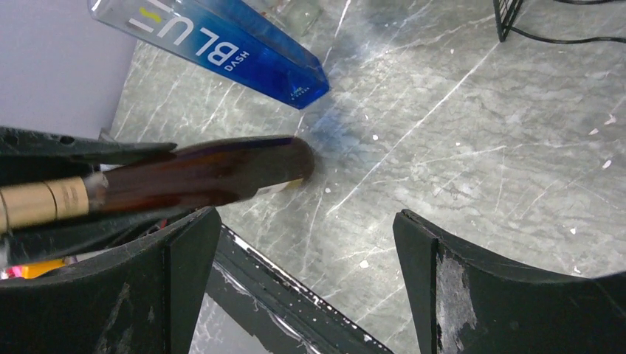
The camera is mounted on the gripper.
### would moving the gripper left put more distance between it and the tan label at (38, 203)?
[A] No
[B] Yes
[A] No

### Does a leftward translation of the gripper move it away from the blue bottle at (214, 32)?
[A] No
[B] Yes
[A] No

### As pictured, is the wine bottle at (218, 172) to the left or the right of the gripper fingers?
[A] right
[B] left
[B] left

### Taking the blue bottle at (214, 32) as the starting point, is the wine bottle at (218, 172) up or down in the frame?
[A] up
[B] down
[B] down

